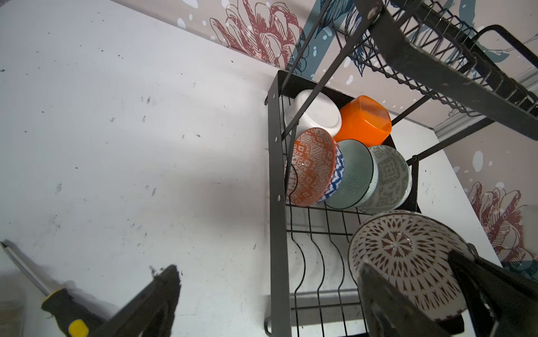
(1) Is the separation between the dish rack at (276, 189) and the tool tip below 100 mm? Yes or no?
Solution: No.
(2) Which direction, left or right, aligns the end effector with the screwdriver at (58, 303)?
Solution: left
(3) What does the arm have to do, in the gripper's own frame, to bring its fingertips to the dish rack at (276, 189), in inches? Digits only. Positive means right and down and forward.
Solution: [0.6, 2.5, 6.5]
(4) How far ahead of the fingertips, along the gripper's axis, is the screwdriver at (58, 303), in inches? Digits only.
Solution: 1.7
